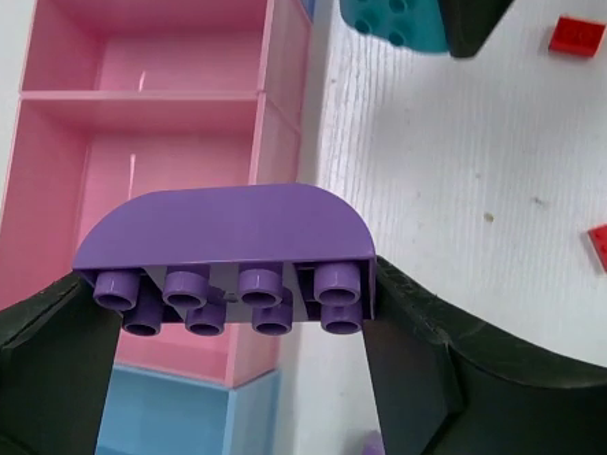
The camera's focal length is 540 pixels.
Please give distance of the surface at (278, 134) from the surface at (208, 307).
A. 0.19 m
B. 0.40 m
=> A.
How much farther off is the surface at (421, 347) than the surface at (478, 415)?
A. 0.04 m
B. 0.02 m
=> B.
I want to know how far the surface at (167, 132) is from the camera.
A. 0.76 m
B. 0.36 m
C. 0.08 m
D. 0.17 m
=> B.
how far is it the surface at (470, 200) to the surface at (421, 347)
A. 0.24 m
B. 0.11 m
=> A.
